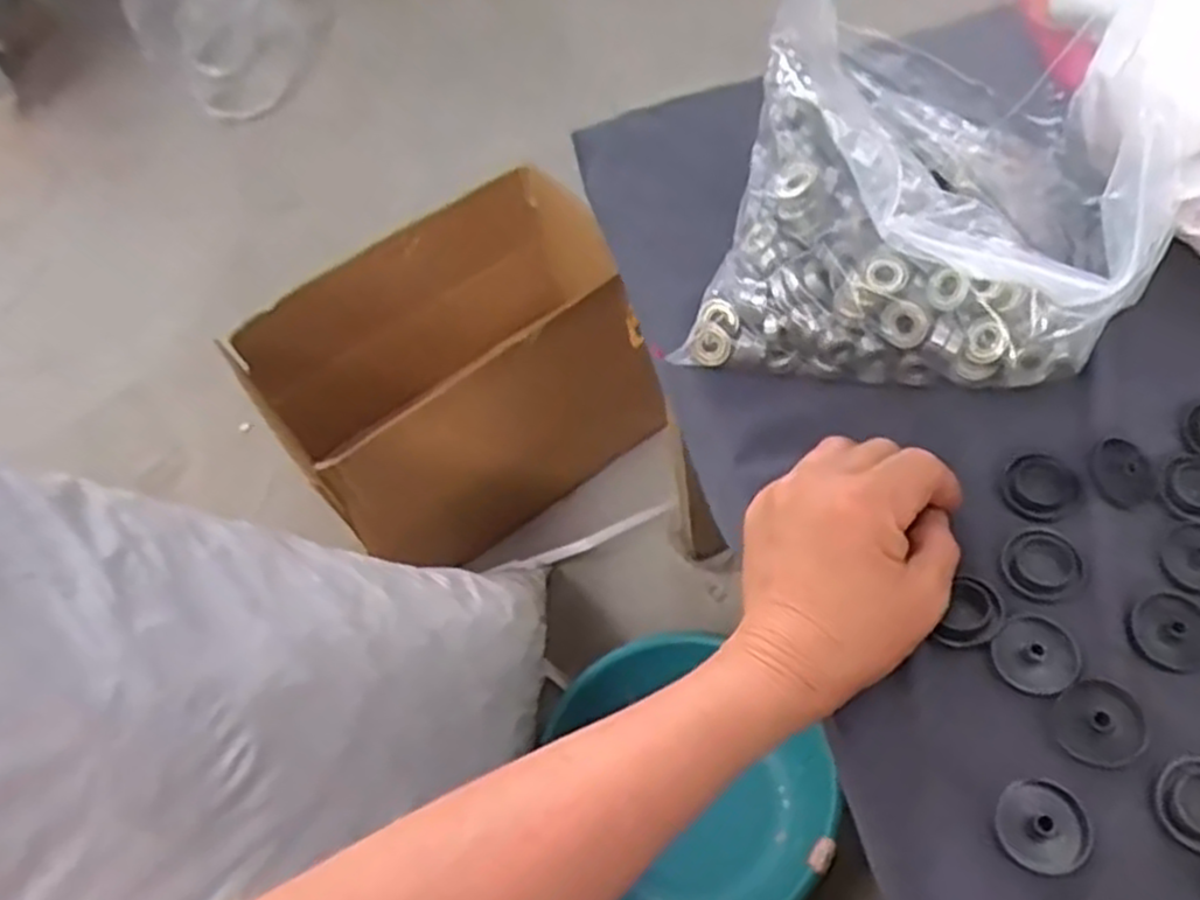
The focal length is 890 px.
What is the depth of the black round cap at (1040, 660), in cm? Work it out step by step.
Edges: (990, 654), (1079, 654)
Physical size: about 3.6 cm
Size in the image = 1079 - 990 = 89 px
Distance = focal length * physical size / size in the image = 890 * 3.6 / 89 = 36.0 cm
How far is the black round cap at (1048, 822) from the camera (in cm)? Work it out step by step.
Edges: (994, 829), (1089, 829)
Physical size: about 3.5 cm
Size in the image = 1089 - 994 = 95 px
Distance = focal length * physical size / size in the image = 890 * 3.5 / 95 = 32.8 cm
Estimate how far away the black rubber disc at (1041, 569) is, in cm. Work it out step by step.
Edges: (1000, 564), (1081, 564)
Physical size: about 3.5 cm
Size in the image = 1081 - 1000 = 81 px
Distance = focal length * physical size / size in the image = 890 * 3.5 / 81 = 38.5 cm
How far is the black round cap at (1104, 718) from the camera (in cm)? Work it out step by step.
Edges: (1051, 723), (1145, 723)
Physical size: about 3.6 cm
Size in the image = 1145 - 1051 = 94 px
Distance = focal length * physical size / size in the image = 890 * 3.6 / 94 = 34.1 cm
